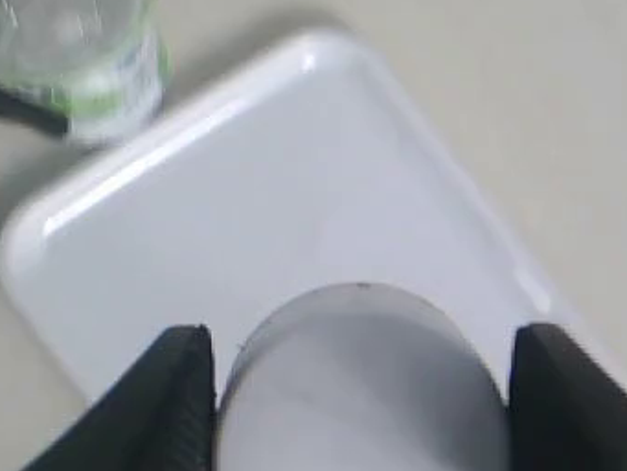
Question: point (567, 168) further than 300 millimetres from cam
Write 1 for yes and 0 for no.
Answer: 1

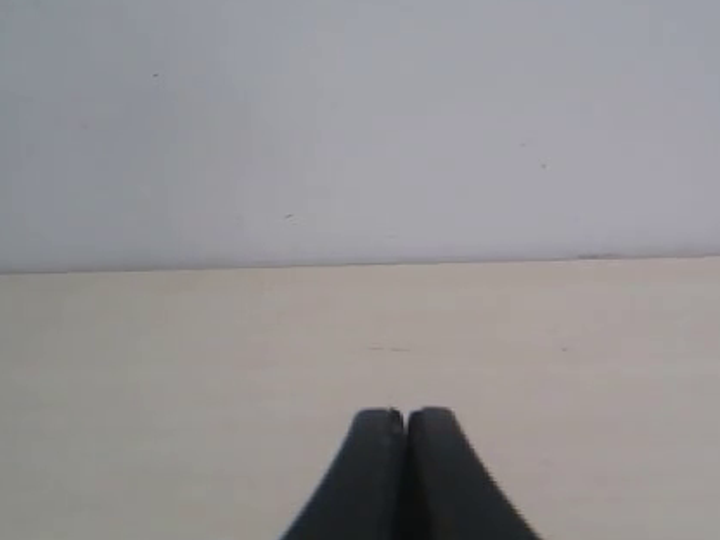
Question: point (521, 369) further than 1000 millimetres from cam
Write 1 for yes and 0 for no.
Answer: 0

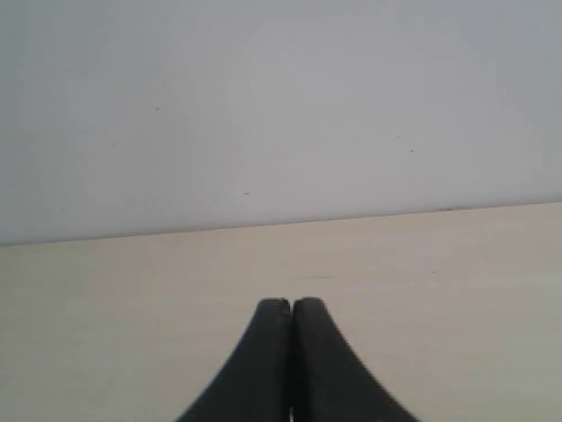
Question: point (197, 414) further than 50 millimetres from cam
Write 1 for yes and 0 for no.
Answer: 1

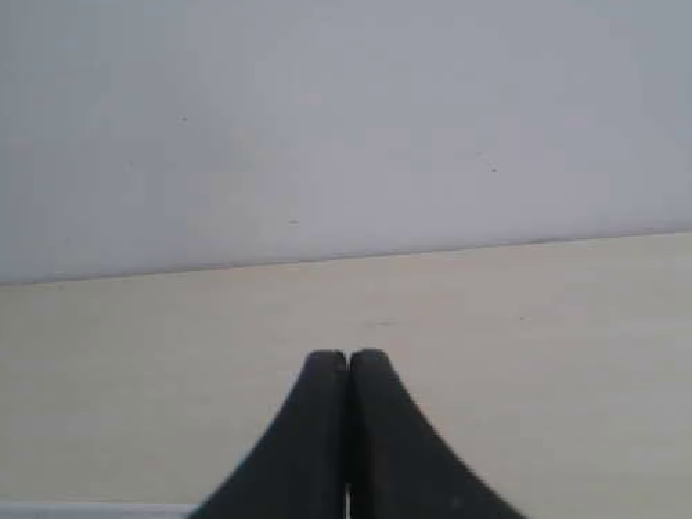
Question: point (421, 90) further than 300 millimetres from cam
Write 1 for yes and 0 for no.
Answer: 1

